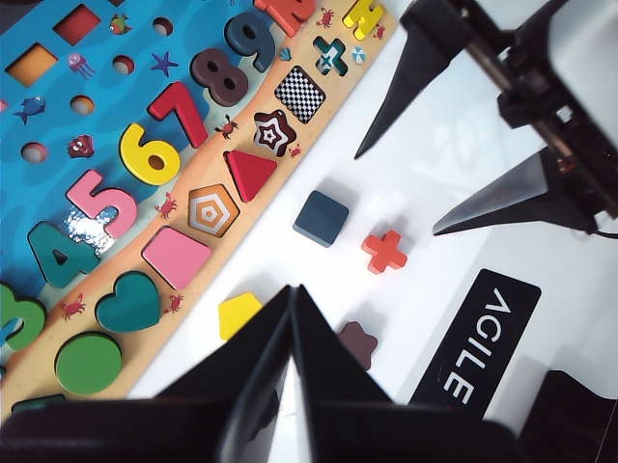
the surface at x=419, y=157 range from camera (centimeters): 39
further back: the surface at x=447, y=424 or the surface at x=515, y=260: surface at x=515, y=260
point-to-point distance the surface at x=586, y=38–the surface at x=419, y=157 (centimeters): 27
